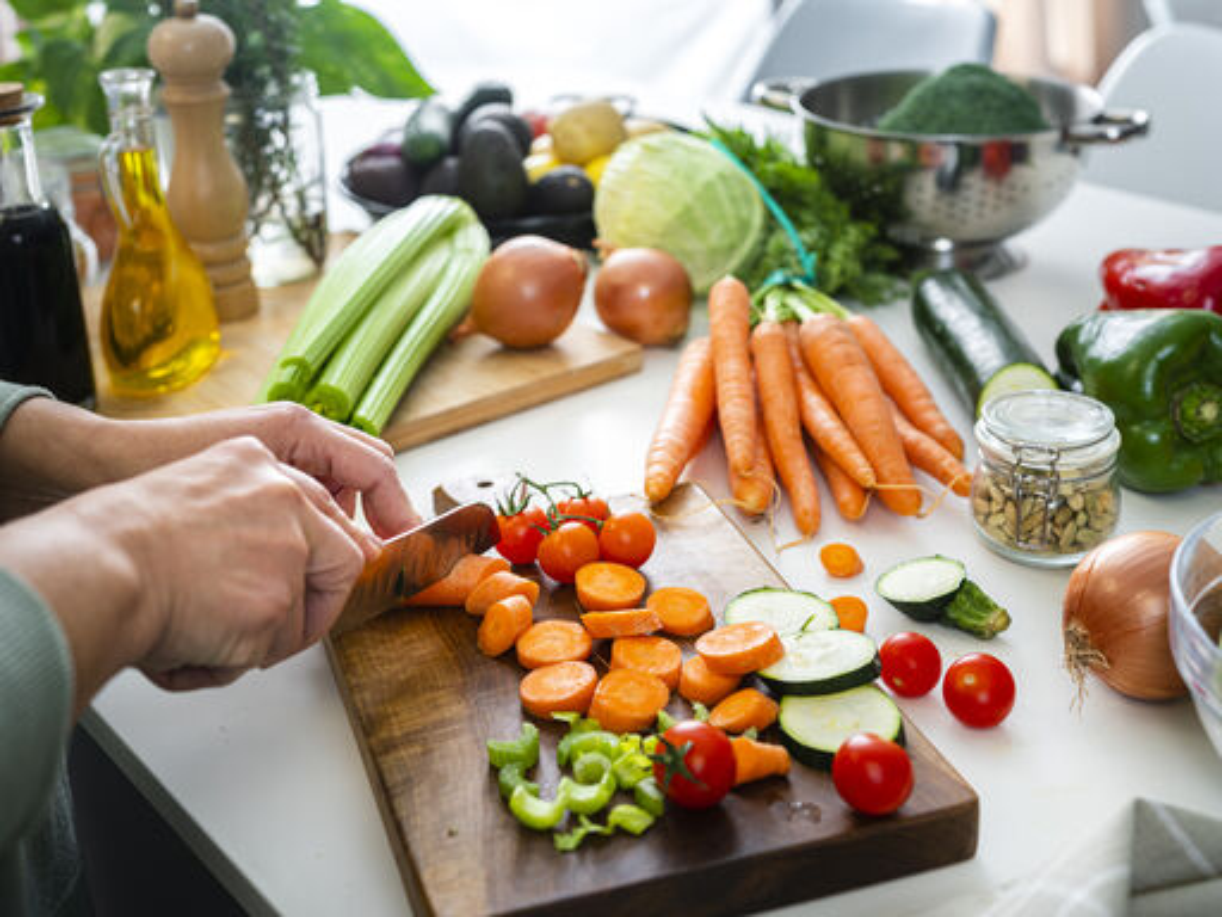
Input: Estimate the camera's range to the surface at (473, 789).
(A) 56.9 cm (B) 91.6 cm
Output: (B) 91.6 cm
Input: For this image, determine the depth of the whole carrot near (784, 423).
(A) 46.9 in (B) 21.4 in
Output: (A) 46.9 in
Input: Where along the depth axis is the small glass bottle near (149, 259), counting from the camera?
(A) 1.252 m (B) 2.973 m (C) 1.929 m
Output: (A) 1.252 m
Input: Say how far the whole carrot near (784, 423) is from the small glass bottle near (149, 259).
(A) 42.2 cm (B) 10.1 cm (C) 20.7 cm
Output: (A) 42.2 cm
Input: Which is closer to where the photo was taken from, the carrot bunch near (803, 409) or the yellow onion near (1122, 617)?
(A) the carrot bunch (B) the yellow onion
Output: (B) the yellow onion
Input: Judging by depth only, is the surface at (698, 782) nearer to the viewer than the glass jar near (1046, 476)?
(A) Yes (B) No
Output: (A) Yes
